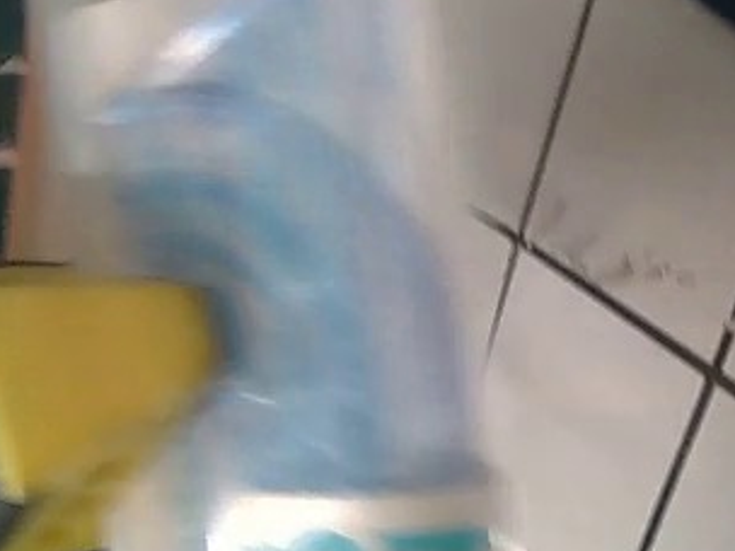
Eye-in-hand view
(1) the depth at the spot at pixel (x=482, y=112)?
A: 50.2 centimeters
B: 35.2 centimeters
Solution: B: 35.2 centimeters
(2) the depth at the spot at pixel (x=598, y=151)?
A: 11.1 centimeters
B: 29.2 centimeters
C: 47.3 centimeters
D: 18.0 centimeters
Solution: B: 29.2 centimeters
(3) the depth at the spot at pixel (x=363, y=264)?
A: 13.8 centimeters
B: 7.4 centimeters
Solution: A: 13.8 centimeters
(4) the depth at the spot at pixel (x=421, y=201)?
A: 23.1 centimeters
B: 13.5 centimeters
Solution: B: 13.5 centimeters
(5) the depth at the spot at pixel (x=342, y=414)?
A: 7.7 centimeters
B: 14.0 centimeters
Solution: B: 14.0 centimeters
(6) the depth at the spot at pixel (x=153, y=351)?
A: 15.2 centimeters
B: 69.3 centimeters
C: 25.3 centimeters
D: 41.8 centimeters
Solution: A: 15.2 centimeters
